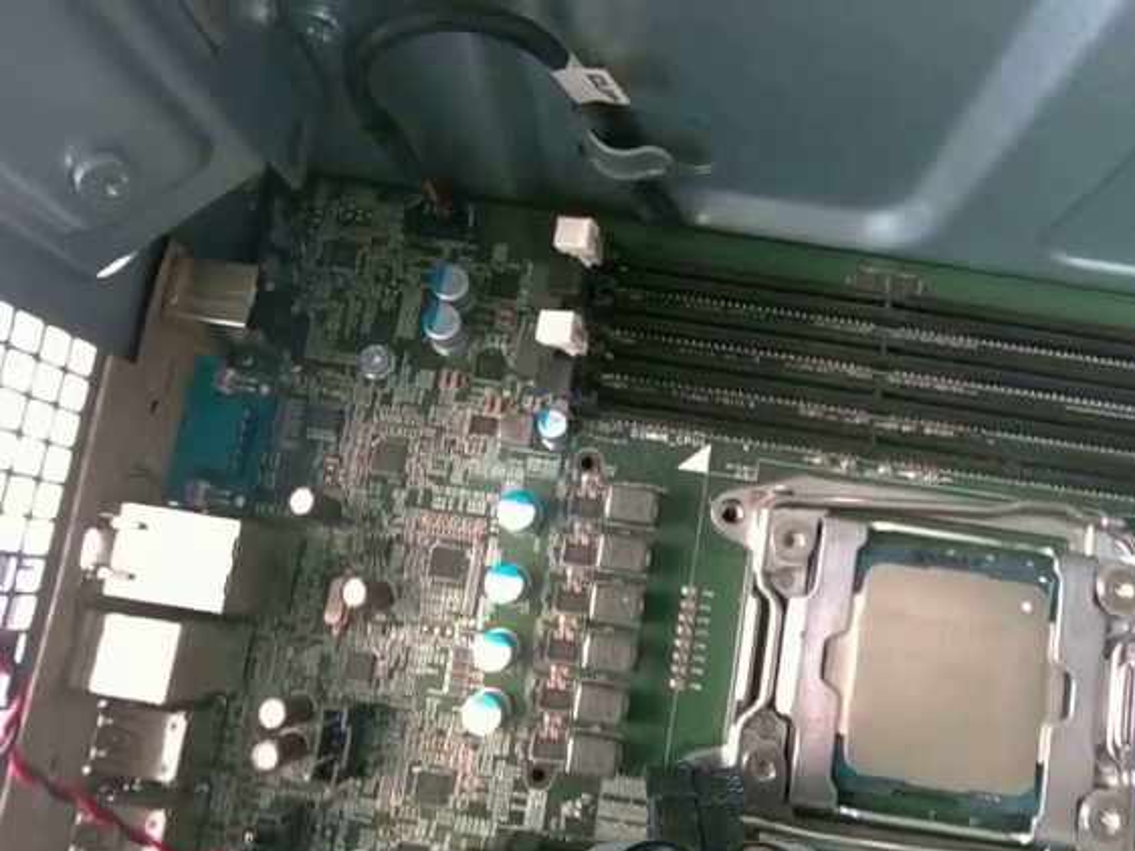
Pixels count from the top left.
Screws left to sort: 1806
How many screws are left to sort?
1806 screws
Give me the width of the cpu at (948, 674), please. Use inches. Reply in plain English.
In reality, the cpu at (948, 674) is 1.8 inches wide.
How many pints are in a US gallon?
There are 8 pints in a US gallon.
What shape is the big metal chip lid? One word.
Square
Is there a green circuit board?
Yes, a green circuit board is in view.
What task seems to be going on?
Working on a computer's motherboard
